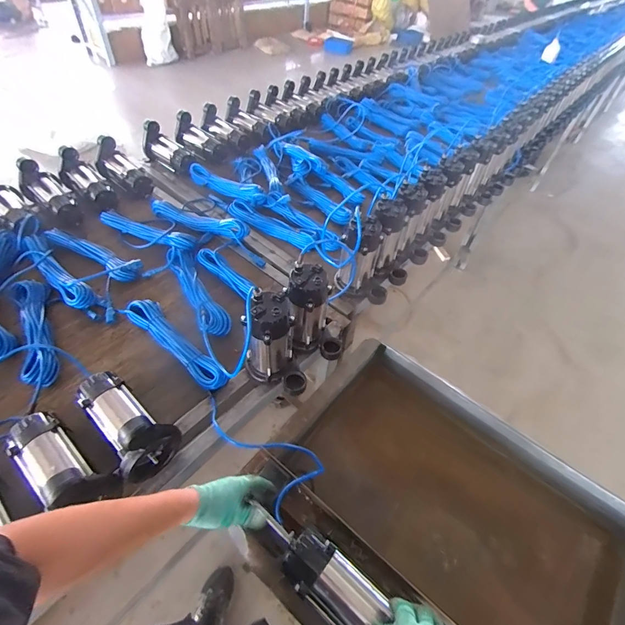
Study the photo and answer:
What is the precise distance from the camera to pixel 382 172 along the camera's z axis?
1.538 meters

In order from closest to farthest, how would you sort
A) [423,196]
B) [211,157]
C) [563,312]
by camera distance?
1. [423,196]
2. [211,157]
3. [563,312]

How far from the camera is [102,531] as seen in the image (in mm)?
431

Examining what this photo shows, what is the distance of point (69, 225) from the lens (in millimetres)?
1123

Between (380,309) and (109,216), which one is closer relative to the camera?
(109,216)

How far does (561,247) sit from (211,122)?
2.260 m

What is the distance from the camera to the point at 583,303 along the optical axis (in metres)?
2.142

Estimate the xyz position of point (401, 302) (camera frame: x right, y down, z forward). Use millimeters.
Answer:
(503, -54, 1997)

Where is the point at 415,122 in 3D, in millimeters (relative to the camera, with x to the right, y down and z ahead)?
(544, -1002, 1861)

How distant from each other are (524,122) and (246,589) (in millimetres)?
2079

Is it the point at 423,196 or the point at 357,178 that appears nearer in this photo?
the point at 423,196

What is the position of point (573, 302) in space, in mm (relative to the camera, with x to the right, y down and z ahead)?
(1598, -59, 2156)

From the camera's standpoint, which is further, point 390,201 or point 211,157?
point 211,157

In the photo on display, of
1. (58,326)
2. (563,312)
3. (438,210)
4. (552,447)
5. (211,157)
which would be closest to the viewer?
(58,326)

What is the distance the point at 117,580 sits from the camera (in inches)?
43.86

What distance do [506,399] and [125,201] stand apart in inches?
73.93

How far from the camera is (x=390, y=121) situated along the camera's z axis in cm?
184.3

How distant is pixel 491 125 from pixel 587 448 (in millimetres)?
1481

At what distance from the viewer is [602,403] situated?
1687mm

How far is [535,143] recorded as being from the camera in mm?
1805

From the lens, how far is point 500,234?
2447mm

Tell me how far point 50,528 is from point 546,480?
3.049 ft

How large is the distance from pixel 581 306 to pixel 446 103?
1440mm
